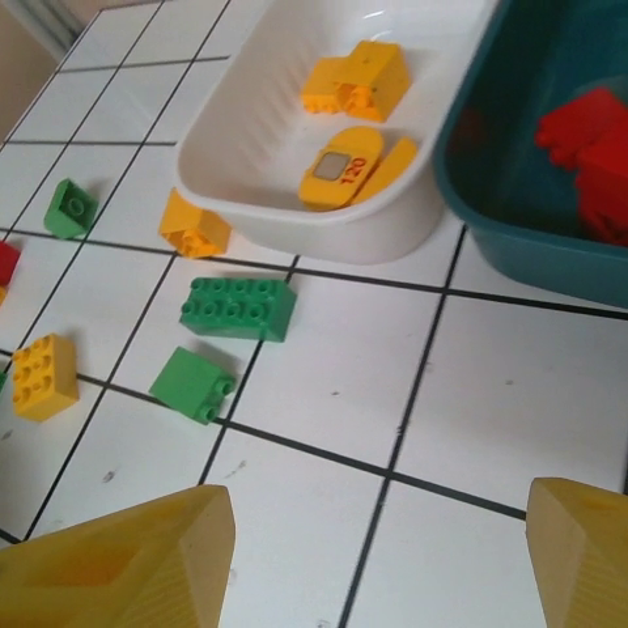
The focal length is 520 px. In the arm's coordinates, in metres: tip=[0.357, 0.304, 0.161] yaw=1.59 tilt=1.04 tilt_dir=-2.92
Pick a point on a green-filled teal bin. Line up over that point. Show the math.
Green-filled teal bin: at (547, 51)
Going straight down, the gripper lands at: (492, 576)
Gap right in the image ≈ 0.075 m
Gap up in the image ≈ 0.285 m
Image right, in the arm's axes = (cos(yaw), sin(yaw)) = (cos(1.59), sin(1.59)) = (-0.019, 1.000)
Image up, in the arm's axes = (-sin(yaw), cos(yaw)) = (-1.000, -0.019)
Move = gap right × image right + gap up × image up = 0.075 × (-0.019, 1.000) + 0.285 × (-1.000, -0.019) = (-0.286, 0.070) m
Target = tip + move = (0.357, 0.304) + (-0.286, 0.070) = (0.071, 0.374) m
Length of the move = √((-0.286)² + 0.070²) = 0.294 m
Lined up already (within 0.02 m)? 0.294 ≥ 0.02, so no
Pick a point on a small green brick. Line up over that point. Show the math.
Small green brick: at (71, 212)
Going straight down, the gripper lands at: (492, 576)
Gap right in the image ≈ -0.284 m
Gap up in the image ≈ 0.261 m
Image right, in the arm's axes = (cos(yaw), sin(yaw)) = (cos(1.59), sin(1.59)) = (-0.019, 1.000)
Image up, in the arm's axes = (-sin(yaw), cos(yaw)) = (-1.000, -0.019)
Move = gap right × image right + gap up × image up = -0.284 × (-0.019, 1.000) + 0.261 × (-1.000, -0.019) = (-0.256, -0.289) m
Target = tip + move = (0.357, 0.304) + (-0.256, -0.289) = (0.101, 0.015) m
Length of the move = √((-0.256)² + (-0.289)²) = 0.386 m
Lined up already (within 0.02 m)? 0.386 ≥ 0.02, so no
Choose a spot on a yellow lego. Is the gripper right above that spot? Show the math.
Yellow lego: at (45, 380)
Going straight down, the gripper lands at: (492, 576)
Gap right in the image ≈ -0.254 m
Gap up in the image ≈ 0.115 m
Image right, in the arm's axes = (cos(yaw), sin(yaw)) = (cos(1.59), sin(1.59)) = (-0.019, 1.000)
Image up, in the arm's axes = (-sin(yaw), cos(yaw)) = (-1.000, -0.019)
Move = gap right × image right + gap up × image up = -0.254 × (-0.019, 1.000) + 0.115 × (-1.000, -0.019) = (-0.110, -0.256) m
Target = tip + move = (0.357, 0.304) + (-0.110, -0.256) = (0.247, 0.048) m
Length of the move = √((-0.110)² + (-0.256)²) = 0.279 m
Lined up (within 0.02 m)? 0.279 ≥ 0.02, so no
